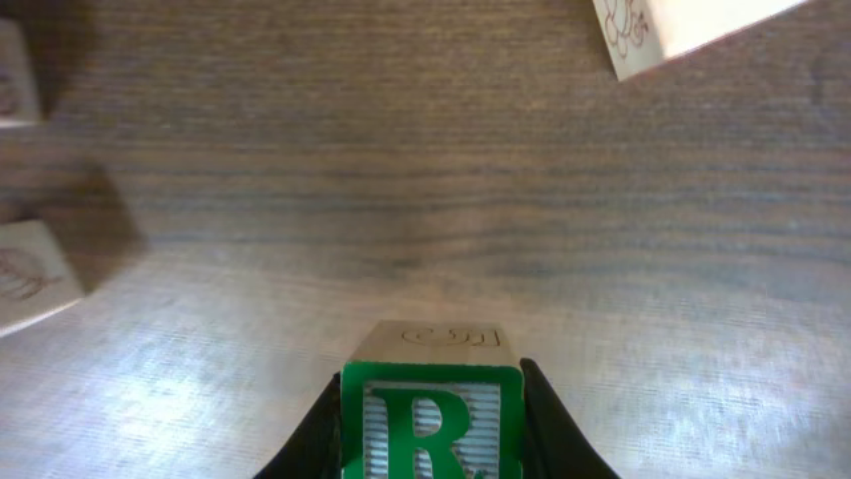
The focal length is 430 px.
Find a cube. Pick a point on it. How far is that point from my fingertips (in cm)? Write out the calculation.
Where the fingertips would meet: pixel (422, 393), depth ~ 9.5 cm
Cube: pixel (432, 374), depth ~ 7.6 cm
Forward = object depth - fingertip depth = 7.6 - 9.5 = -1.9 cm
Right of the fingertips ~ 0.2 cm
Down from the fingertips ~ -1.0 cm
Straight-line distance = sqrt(forward**2 + right**2 + down**2) = sqrt((-1.9)**2 + 0.2**2 + (-1.0)**2) = 2.2 cm
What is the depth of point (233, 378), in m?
0.150
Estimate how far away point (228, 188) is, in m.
0.138
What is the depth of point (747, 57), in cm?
11.5
